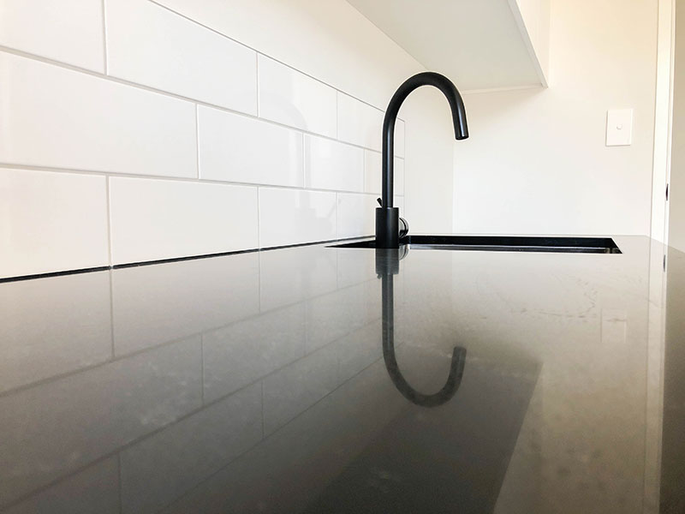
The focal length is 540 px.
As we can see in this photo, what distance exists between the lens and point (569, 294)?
403mm

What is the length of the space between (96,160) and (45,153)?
64 millimetres

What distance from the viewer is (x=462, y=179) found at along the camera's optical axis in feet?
7.11

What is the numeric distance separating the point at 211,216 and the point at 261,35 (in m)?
0.36

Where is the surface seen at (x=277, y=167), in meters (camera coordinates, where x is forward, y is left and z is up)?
(1.01, 0.12, 0.17)

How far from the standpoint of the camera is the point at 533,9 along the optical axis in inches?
58.7

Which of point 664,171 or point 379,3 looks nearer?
point 379,3

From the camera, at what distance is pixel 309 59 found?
112 centimetres

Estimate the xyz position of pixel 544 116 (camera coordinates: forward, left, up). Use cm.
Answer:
(200, -74, 51)

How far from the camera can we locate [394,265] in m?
0.67

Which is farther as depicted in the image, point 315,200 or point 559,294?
point 315,200

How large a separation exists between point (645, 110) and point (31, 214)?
75.9 inches

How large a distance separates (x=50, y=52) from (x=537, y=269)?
580 mm

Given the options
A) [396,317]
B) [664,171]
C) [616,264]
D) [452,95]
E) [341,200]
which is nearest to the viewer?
[396,317]

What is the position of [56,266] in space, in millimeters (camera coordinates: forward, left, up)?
(596, 313, -11)

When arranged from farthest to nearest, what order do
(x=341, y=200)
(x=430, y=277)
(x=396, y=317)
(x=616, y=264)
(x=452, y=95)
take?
(x=341, y=200) > (x=452, y=95) > (x=616, y=264) > (x=430, y=277) > (x=396, y=317)

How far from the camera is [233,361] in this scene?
213 millimetres

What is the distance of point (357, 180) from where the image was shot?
134 cm

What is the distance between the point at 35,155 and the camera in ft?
1.89

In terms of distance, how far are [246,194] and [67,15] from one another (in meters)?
0.38

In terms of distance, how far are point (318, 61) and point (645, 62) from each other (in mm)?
1309

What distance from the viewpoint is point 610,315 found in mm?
305

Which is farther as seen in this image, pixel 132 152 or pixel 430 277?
pixel 132 152
